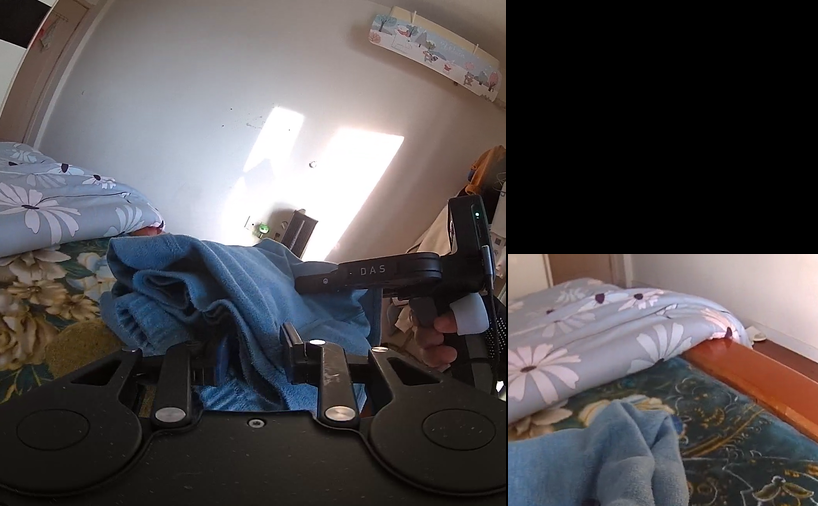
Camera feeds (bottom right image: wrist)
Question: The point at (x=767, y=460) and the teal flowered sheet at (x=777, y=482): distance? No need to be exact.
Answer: Approximately 4 cm

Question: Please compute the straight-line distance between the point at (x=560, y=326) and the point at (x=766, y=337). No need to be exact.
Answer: Approximately 148 cm

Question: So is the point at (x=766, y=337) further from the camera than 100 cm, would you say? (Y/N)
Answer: Y

